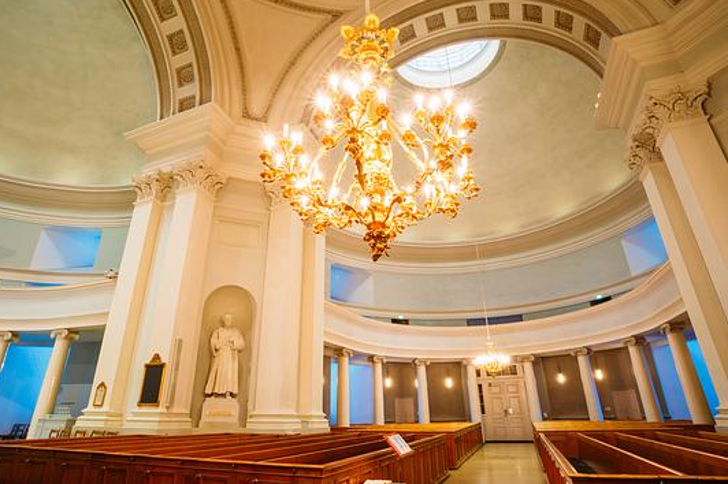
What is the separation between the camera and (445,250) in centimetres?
1608

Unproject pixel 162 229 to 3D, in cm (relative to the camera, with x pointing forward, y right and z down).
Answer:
(713, -367, -24)

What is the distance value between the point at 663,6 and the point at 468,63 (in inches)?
341

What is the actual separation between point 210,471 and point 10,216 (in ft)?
41.5

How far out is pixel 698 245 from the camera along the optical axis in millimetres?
5277

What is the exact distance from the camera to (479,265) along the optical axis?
52.7ft

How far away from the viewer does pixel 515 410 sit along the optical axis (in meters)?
14.1

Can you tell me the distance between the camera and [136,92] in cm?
1204

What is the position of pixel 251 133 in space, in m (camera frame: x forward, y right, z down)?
(7.80, -2.24, -2.15)

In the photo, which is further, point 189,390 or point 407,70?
point 407,70

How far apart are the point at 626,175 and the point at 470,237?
18.5ft

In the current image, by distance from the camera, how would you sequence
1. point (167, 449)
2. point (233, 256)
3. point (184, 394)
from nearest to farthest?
point (167, 449), point (184, 394), point (233, 256)

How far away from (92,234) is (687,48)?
598 inches

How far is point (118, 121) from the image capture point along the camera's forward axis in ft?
40.4

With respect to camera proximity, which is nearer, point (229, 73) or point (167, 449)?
point (167, 449)

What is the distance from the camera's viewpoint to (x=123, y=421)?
5806 millimetres

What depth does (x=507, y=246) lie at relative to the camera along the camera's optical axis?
15.6 metres

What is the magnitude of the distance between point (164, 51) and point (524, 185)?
1258 cm

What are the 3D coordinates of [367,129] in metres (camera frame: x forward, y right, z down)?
(4.12, 0.03, -1.17)

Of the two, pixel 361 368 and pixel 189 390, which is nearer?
pixel 189 390

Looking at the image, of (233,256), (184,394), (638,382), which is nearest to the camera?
(184,394)

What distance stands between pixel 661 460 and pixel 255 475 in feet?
15.6

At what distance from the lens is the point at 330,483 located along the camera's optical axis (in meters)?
2.91
